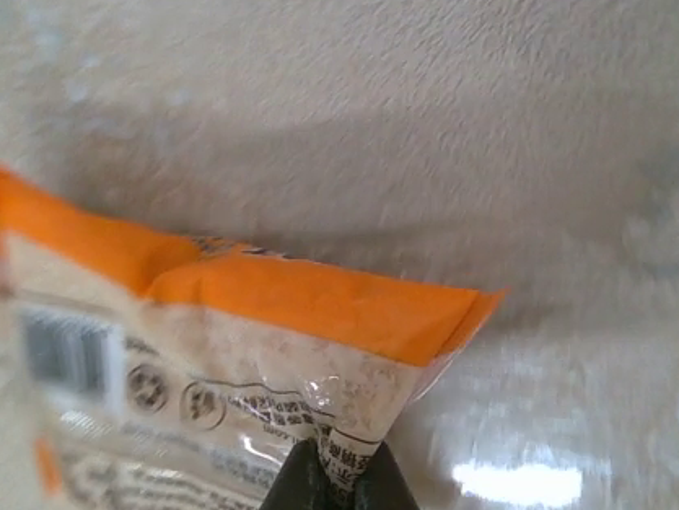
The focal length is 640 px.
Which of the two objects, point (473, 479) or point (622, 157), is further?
point (473, 479)

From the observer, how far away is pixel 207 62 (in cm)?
10.3

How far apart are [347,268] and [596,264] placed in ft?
0.12

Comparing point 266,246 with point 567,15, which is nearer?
point 567,15

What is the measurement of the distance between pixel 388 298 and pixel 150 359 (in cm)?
4.2

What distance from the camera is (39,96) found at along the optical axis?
116mm

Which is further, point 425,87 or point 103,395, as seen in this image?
point 103,395

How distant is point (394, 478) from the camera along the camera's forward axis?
0.08 meters

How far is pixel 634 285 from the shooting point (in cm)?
9.3

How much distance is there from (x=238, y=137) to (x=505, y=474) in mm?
73

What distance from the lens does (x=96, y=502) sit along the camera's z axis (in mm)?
125

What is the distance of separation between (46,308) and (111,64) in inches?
1.72

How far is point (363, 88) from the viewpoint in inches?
3.79

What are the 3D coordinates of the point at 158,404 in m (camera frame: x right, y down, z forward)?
(-0.031, 0.026, 0.109)

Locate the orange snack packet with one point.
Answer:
(222, 342)

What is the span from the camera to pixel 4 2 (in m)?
0.11

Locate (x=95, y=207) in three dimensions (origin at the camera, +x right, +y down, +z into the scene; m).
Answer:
(-0.046, -0.009, 0.120)

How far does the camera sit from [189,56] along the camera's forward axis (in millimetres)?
104
